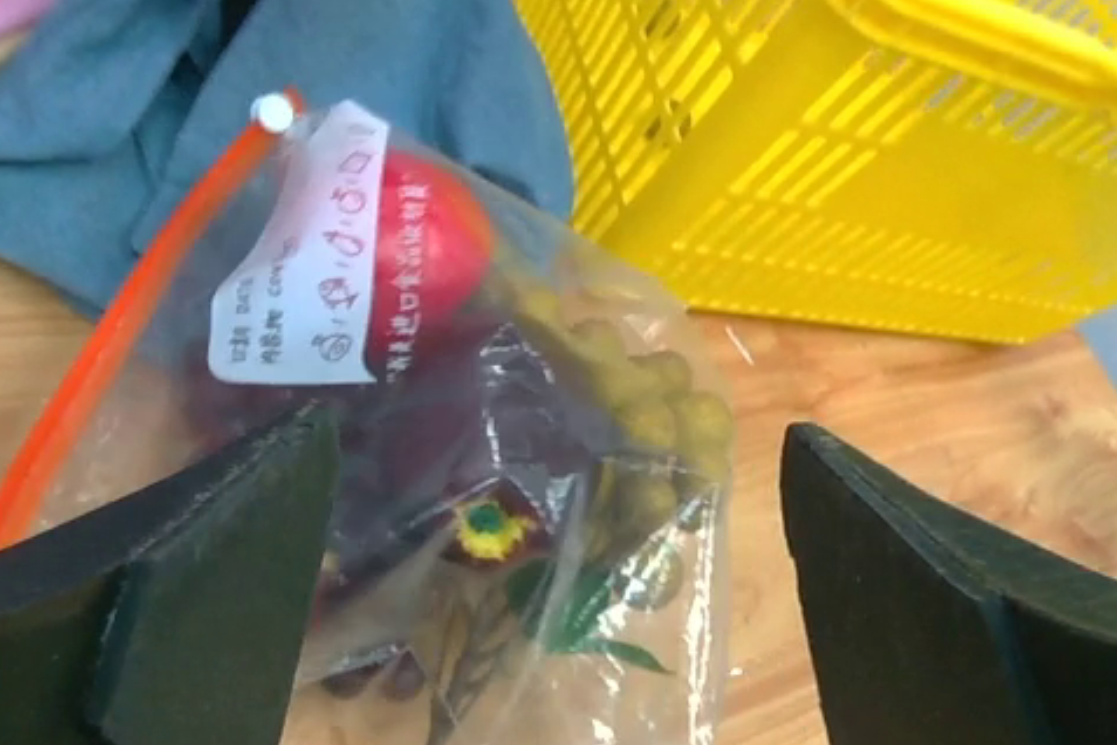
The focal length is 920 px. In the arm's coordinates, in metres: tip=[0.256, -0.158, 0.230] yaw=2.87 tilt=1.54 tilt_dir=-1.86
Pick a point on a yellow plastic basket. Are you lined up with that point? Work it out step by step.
Yellow plastic basket: at (912, 57)
Where the gripper would land if lowered straight down: (258, 734)
Error right in the picture ≈ 0.133 m
Error up in the picture ≈ 0.191 m
Picture right, in the arm's axes = (cos(yaw), sin(yaw)) = (cos(2.87), sin(2.87)) = (-0.963, 0.268)
Picture up, in the arm's axes = (-sin(yaw), cos(yaw)) = (-0.268, -0.963)
Move = error right × picture right + error up × picture up = 0.133 × (-0.963, 0.268) + 0.191 × (-0.268, -0.963) = (-0.179, -0.148) m
Target = tip + move = (0.256, -0.158) + (-0.179, -0.148) = (0.077, -0.306) m
Distance to move = √((-0.179)² + (-0.148)²) = 0.232 m
Lined up (within 0.02 m)? 0.232 ≥ 0.02, so no
